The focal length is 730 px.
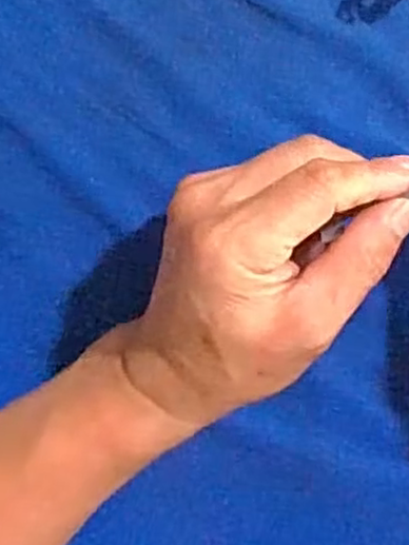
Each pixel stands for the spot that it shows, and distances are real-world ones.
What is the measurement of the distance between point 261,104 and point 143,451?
162mm

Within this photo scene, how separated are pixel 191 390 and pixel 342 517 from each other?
11.8cm

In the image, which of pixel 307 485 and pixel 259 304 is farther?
pixel 307 485

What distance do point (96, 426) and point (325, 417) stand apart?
11.0 centimetres

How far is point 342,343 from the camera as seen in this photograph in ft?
1.139

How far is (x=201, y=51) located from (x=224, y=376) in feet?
0.534

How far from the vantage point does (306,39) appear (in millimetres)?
342

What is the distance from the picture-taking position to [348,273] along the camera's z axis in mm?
270

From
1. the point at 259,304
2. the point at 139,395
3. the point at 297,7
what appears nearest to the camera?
the point at 259,304

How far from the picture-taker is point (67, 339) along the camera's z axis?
35.4cm

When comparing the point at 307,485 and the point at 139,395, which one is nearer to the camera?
the point at 139,395

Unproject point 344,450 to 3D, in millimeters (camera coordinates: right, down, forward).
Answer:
(66, 81, 354)

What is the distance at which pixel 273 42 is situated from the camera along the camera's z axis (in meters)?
0.345

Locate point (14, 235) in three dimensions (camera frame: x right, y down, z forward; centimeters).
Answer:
(-9.0, -1.9, 36.3)

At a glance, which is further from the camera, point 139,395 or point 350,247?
point 139,395

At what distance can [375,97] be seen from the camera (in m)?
0.342

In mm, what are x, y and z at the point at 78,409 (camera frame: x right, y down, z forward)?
(-48, 51, 304)

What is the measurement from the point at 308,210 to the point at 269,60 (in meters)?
0.122

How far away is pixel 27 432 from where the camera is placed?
1.011ft

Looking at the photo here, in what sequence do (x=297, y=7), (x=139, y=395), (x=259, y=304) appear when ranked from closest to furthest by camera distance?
(x=259, y=304)
(x=139, y=395)
(x=297, y=7)

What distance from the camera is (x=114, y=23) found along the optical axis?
0.356 metres

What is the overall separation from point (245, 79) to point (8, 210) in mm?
130

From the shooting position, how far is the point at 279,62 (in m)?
0.345
